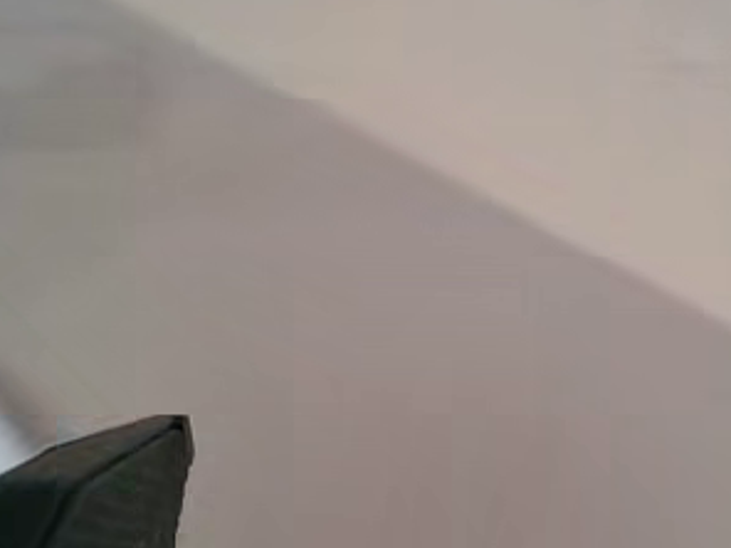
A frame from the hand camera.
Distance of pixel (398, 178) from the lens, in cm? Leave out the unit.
40

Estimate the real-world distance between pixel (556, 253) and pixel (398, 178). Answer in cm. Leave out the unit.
8

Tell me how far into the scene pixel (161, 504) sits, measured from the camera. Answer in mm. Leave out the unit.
93

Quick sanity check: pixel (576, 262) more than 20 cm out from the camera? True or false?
True

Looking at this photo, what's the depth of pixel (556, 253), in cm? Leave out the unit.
35

